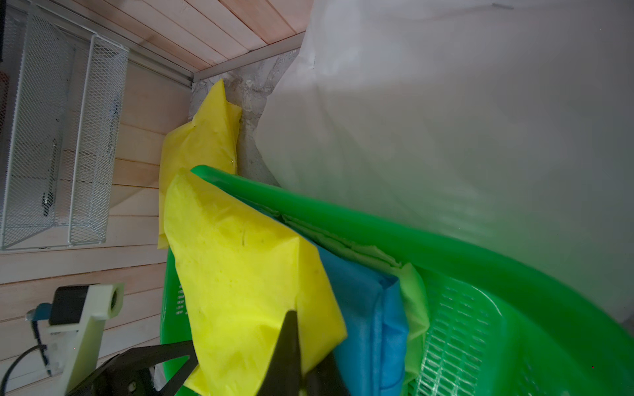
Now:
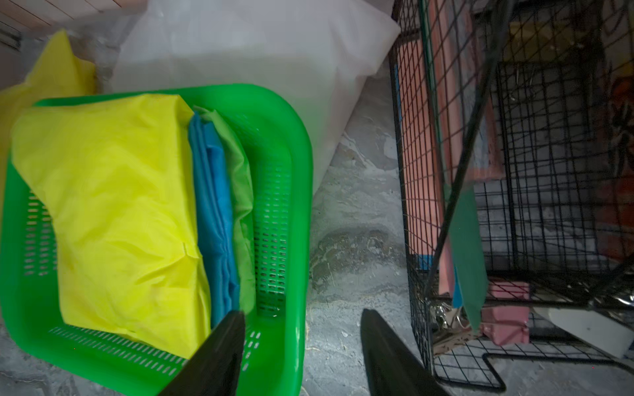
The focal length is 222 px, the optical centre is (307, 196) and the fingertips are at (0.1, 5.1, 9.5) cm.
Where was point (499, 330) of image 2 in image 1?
out of view
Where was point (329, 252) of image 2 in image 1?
out of view
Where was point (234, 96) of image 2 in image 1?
[448, 246]
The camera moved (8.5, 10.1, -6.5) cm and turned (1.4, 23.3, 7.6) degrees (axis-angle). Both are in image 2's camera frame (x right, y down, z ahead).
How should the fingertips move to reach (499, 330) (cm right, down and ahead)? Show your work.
Same point in image 1: out of view, so can't triangulate
Depth ≈ 19.8 cm
Right of the camera ≈ 17.2 cm
Down from the camera ≈ 11.2 cm
Offset = (right, down, depth) - fingertips = (17.2, 11.2, 19.8) - (0.1, 5.1, 9.5) = (17.1, 6.1, 10.3) cm
Between the fingers? no
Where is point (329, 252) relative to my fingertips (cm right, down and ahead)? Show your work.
Same point in image 1: out of view, so can't triangulate
Depth ≈ 26.6 cm
Right of the camera ≈ 2.6 cm
Down from the camera ≈ 6.3 cm
Offset = (right, down, depth) - fingertips = (2.6, 6.3, 26.6) - (0.1, 5.1, 9.5) = (2.5, 1.2, 17.1) cm
Between the fingers? no
